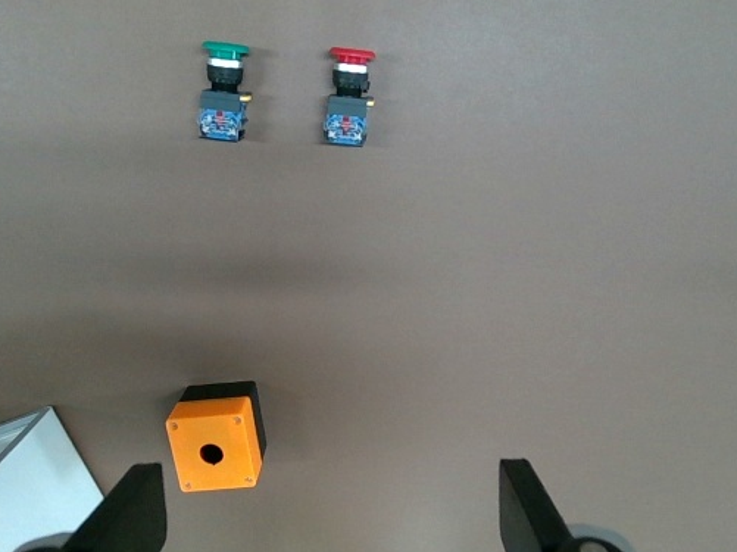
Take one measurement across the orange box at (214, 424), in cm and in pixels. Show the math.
Real size ≈ 9.8 cm
Opposite edges: (211, 384), (221, 488)
Size in the image = √((221 − 211)² + (488 − 384)²) = 104 px
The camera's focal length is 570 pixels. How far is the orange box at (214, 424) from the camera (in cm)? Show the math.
Distance = focal length × real size / size in the image = 570 × 9.8 / 104 = 53.7 cm
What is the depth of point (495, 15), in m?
0.473
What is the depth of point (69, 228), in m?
0.524
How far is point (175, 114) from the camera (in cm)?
49.5
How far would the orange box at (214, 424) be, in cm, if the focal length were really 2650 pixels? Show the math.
Distance = focal length × real size / size in the image = 2650 × 9.8 / 104 = 249.7 cm
